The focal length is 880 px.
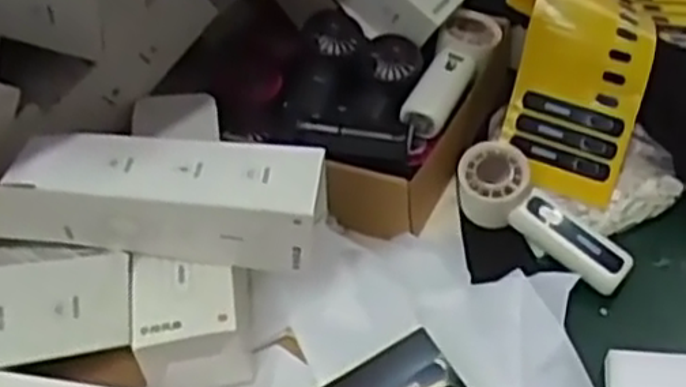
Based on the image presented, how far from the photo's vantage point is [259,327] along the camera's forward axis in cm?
63.4

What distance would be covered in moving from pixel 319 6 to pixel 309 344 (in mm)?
328

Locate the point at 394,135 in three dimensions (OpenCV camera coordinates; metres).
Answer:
(0.042, -0.047, 0.719)

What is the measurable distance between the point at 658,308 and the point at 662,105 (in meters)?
0.17

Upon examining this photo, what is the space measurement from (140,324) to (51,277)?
0.200 feet

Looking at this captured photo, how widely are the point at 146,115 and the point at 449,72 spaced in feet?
0.82

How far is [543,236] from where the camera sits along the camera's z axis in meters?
0.68

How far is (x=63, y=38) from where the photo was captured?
64.5cm

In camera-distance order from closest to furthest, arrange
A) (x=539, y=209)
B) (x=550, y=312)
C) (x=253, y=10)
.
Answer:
(x=550, y=312), (x=539, y=209), (x=253, y=10)

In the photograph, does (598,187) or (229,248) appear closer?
(229,248)

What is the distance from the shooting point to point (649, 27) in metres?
0.76

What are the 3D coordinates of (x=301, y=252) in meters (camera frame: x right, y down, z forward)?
(-0.026, 0.039, 0.590)

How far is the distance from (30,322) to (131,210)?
89 millimetres

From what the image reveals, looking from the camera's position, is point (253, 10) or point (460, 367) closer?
point (460, 367)

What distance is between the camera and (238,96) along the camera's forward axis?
78.7 centimetres

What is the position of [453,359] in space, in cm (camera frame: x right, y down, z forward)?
(7.8, 11.7, 61.8)

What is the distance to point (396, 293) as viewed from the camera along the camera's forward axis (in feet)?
2.15

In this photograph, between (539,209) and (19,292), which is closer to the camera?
(19,292)

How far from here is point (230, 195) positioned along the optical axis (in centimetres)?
56.4

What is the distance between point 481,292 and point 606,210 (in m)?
0.14

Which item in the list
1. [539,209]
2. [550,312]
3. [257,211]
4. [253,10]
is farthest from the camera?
[253,10]

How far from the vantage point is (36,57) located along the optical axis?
2.276ft

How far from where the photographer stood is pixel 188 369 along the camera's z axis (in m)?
0.60
